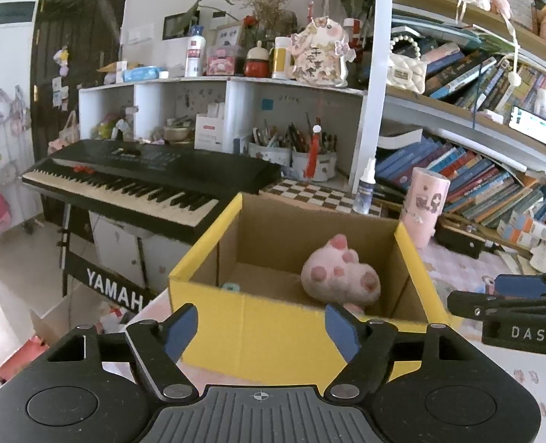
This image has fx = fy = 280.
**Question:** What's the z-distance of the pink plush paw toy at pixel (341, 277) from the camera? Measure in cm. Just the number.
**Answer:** 34.2

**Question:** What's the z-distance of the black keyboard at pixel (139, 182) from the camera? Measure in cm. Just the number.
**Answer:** 68.2

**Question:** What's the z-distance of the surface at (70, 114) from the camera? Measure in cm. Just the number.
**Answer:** 131.4

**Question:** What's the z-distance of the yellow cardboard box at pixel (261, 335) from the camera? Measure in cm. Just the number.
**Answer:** 21.7

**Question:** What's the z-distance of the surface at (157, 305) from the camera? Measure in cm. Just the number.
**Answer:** 33.3

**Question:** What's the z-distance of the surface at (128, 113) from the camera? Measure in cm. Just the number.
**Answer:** 105.5

